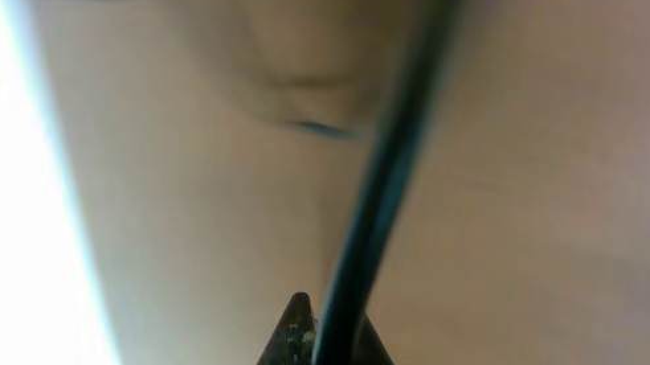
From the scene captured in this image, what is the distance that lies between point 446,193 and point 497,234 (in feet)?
0.077

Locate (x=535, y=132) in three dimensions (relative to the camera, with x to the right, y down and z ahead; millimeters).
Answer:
(68, -16, 141)

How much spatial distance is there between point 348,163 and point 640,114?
0.339ft

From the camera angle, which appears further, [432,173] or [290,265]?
[290,265]

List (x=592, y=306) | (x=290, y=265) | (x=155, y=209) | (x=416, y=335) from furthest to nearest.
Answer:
1. (x=155, y=209)
2. (x=290, y=265)
3. (x=416, y=335)
4. (x=592, y=306)

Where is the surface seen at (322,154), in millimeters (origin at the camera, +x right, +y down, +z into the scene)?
(-1, -13, 195)

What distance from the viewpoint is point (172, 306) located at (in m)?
0.344

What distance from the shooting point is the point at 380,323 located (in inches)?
8.48

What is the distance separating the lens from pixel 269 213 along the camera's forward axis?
0.232 m

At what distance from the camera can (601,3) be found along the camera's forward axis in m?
0.118

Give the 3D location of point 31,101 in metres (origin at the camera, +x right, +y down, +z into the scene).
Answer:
(-0.248, -0.069, 0.352)

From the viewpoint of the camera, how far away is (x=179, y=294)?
0.329 metres

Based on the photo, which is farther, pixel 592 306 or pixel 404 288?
pixel 404 288

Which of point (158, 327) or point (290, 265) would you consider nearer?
point (290, 265)

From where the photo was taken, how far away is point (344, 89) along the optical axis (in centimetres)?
17.5

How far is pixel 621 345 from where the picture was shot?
152 millimetres

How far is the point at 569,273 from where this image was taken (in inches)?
6.00

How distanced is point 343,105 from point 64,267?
0.431 metres

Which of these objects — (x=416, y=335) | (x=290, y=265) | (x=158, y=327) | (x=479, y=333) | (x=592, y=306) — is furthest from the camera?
(x=158, y=327)

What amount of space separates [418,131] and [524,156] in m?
0.038

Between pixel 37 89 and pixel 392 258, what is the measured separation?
0.317 metres

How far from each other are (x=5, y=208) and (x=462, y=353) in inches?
17.76

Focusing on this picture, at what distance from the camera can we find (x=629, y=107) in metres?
0.124
